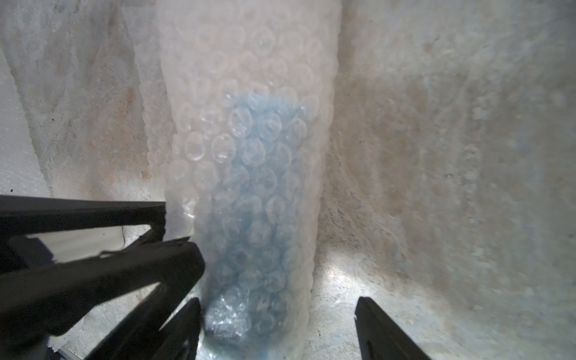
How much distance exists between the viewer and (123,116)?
0.599 ft

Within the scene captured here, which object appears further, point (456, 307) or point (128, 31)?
point (128, 31)

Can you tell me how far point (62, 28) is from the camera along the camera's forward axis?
201 millimetres

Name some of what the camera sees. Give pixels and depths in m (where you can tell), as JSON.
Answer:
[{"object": "bubble wrap", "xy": [249, 94], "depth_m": 0.077}, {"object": "blue vase", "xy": [249, 187]}]

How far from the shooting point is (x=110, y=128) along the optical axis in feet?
0.629

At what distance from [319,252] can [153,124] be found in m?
0.163

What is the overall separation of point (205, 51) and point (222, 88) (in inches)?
0.58

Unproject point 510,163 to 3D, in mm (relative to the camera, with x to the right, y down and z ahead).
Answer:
(102, -11, 89)

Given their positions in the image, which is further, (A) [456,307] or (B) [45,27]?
(B) [45,27]

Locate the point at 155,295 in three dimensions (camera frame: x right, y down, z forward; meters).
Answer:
(-0.049, 0.039, 0.079)

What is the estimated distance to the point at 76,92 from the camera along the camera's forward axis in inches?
8.12

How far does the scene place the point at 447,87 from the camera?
0.094m

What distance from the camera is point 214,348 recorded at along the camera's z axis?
0.089m

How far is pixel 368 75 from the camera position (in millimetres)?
105

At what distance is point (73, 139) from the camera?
0.219 m

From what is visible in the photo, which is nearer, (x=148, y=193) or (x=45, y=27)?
(x=148, y=193)

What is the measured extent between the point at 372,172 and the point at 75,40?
0.293 m

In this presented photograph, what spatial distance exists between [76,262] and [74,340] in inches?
13.59
